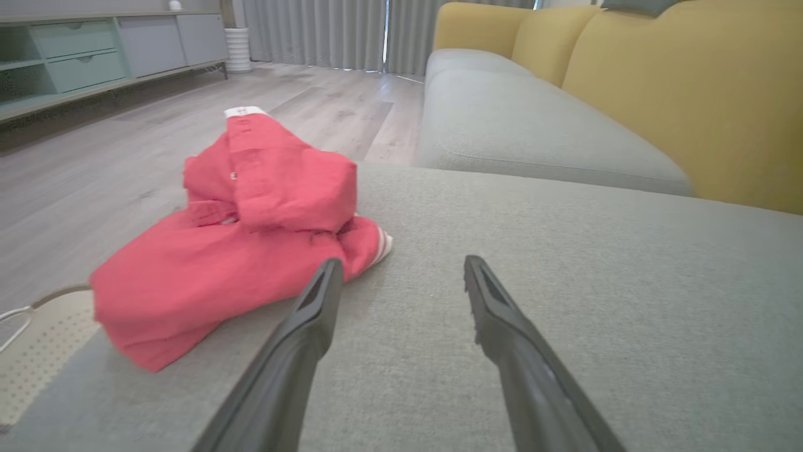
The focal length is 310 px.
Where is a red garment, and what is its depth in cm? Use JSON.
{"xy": [229, 256], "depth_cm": 19.7}
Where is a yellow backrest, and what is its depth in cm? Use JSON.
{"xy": [690, 73], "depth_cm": 68.3}
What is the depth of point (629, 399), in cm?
17.7
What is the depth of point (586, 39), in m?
1.219
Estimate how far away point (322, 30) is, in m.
3.225
